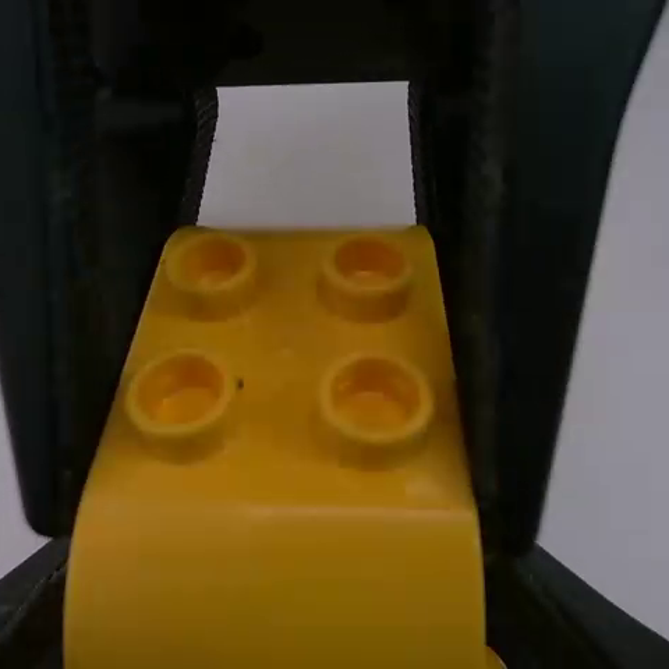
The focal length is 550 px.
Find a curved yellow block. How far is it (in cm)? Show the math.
Position in the image: (279, 467)
Opposite edges: (99, 448), (463, 448)
Span in pixels = 463 - 99 = 364 px
Physical span ≈ 3.3 cm
Distance = focal length × physical span / span in pixels = 550 × 3.3 / 364 = 5.0 cm
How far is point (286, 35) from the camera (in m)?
0.091
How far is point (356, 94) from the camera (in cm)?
21.5
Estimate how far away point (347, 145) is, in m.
0.192
